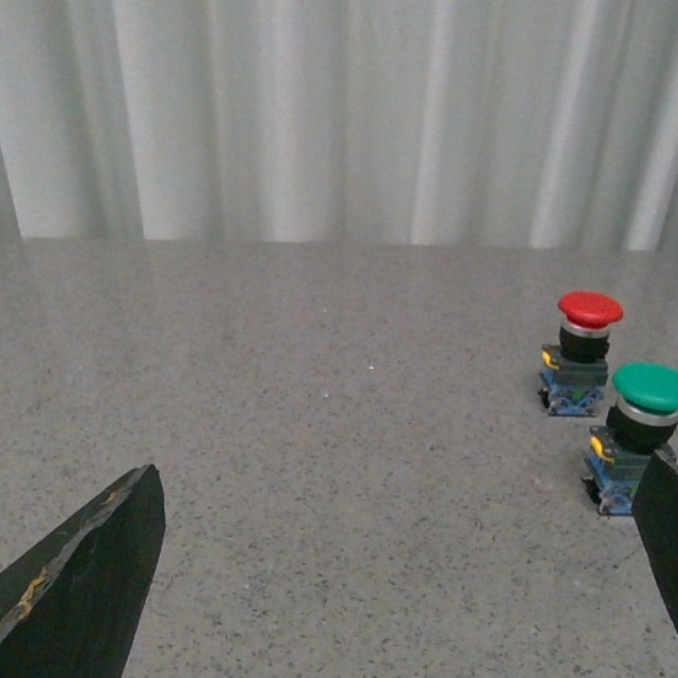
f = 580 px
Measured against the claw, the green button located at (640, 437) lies right.
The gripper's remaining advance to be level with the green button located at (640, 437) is 0.144 m.
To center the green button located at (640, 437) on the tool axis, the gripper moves 0.138 m to the right and 0.104 m down.
